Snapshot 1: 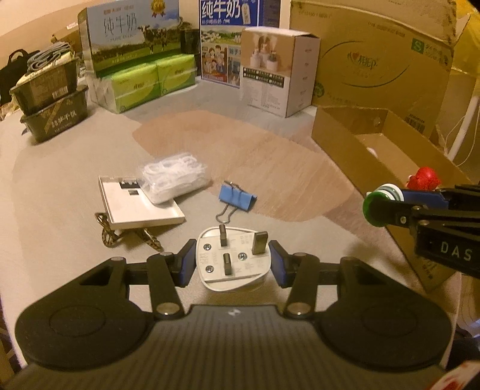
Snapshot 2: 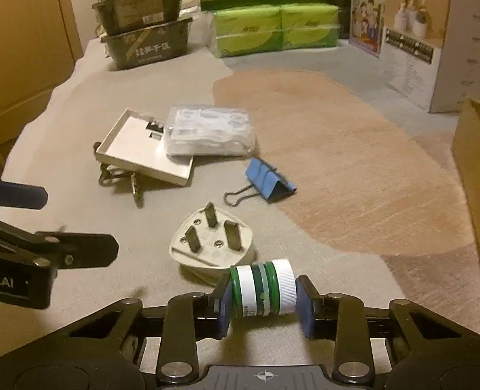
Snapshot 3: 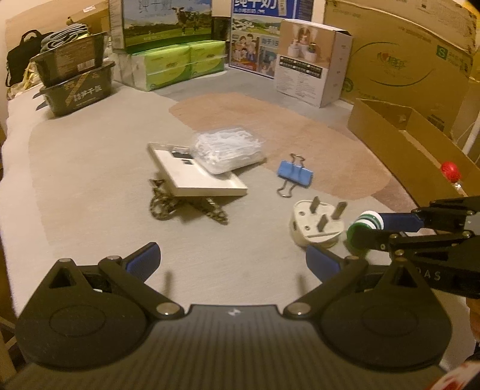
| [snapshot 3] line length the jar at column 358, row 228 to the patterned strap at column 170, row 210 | 179 millimetres |
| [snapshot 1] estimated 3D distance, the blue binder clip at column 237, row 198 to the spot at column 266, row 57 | 317 millimetres |
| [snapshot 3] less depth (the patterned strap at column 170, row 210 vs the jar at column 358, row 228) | The jar |
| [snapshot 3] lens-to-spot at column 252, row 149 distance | 266 millimetres |
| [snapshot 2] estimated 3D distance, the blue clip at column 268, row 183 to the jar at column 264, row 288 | 116 millimetres |
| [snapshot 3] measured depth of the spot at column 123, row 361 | 36 millimetres |
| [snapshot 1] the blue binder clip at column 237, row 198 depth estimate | 263 millimetres |
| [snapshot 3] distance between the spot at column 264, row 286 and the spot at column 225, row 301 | 35 millimetres |
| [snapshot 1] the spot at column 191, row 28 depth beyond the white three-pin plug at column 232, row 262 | 451 millimetres |
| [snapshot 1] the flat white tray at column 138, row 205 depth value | 239 millimetres |
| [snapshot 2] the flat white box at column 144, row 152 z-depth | 271 millimetres |
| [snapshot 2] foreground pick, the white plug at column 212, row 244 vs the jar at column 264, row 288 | The jar |
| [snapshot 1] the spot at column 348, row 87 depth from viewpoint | 433 millimetres |
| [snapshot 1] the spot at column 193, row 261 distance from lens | 126 millimetres |
